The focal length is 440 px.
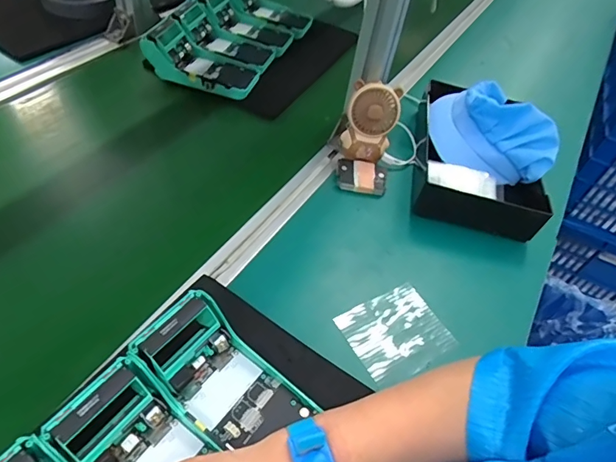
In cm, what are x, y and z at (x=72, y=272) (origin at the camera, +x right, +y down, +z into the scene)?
(-37.2, 6.5, 70.3)

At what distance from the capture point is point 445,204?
1.834 feet

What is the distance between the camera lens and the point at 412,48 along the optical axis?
3.099ft

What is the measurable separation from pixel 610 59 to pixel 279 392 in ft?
3.397

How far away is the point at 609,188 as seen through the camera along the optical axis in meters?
1.005

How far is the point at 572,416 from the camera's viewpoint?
0.926 ft

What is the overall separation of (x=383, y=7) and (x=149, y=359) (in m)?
0.453

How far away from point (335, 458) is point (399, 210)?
34.7 cm

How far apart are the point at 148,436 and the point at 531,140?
0.574 metres

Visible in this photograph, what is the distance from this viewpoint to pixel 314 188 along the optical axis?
0.572m

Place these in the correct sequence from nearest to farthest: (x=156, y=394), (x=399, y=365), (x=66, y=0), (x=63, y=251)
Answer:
1. (x=156, y=394)
2. (x=399, y=365)
3. (x=63, y=251)
4. (x=66, y=0)

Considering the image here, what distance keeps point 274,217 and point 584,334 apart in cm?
53.9

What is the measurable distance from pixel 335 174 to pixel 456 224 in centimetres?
17.1

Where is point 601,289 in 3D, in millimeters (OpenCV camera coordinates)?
(770, 154, 1164)

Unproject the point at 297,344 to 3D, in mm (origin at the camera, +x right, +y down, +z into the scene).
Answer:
(-11, 113, 441)

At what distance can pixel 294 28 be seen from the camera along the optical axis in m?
0.808

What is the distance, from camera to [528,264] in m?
0.573

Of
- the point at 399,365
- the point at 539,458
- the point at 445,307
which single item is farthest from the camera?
the point at 445,307

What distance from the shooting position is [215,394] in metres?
0.383

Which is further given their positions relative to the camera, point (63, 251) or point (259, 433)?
point (63, 251)

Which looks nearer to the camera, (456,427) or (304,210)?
(456,427)

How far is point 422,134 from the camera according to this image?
66.3 cm

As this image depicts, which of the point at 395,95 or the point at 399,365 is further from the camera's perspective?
the point at 395,95
